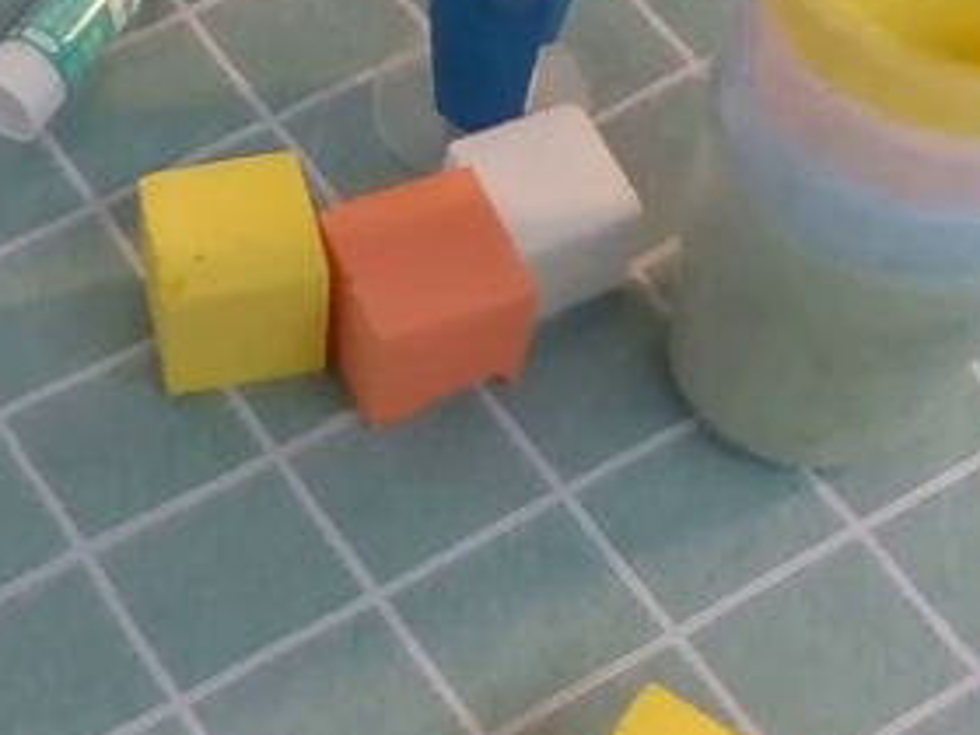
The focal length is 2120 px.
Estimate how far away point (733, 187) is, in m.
0.39
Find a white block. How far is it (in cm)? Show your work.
Pixel: (551, 176)
Endpoints: (509, 124), (609, 288)
Apparent span = sqrt((609 - 509)**2 + (288 - 124)**2) = 192 px
True span ~ 4.3 cm
Distance = focal length * true span / apparent span = 2120 * 4.3 / 192 = 47.5 cm
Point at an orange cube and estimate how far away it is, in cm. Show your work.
Pixel: (435, 299)
Endpoints: (385, 191), (461, 391)
Apparent span = sqrt((461 - 385)**2 + (391 - 191)**2) = 214 px
True span ~ 4.6 cm
Distance = focal length * true span / apparent span = 2120 * 4.6 / 214 = 45.6 cm
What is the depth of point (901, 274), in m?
0.38
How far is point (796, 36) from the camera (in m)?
0.35
